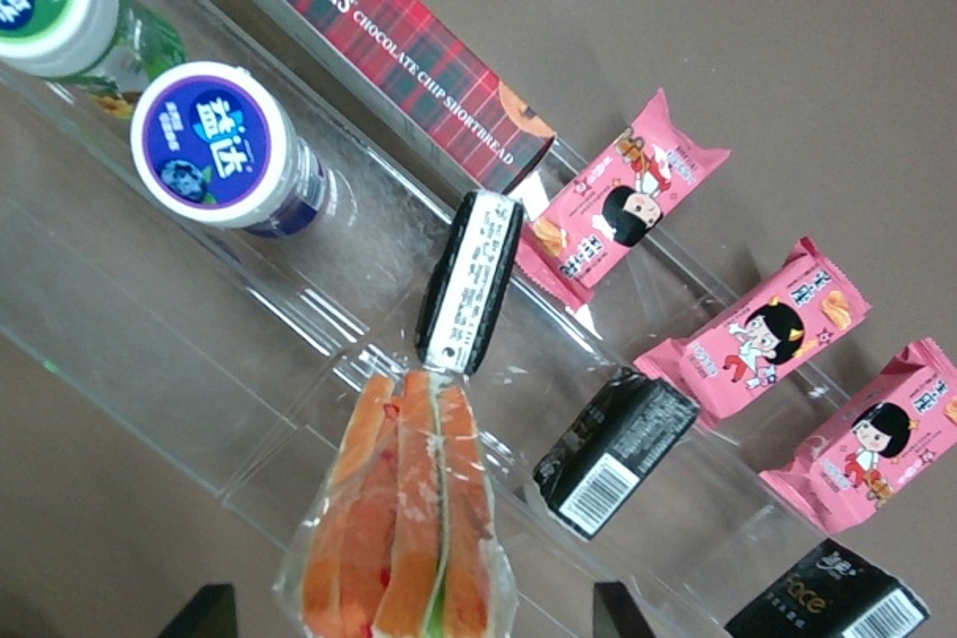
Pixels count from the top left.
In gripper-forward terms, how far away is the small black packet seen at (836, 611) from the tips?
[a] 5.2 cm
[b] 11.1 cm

[b] 11.1 cm

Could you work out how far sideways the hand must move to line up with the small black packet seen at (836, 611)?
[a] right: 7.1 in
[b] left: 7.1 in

[a] right: 7.1 in

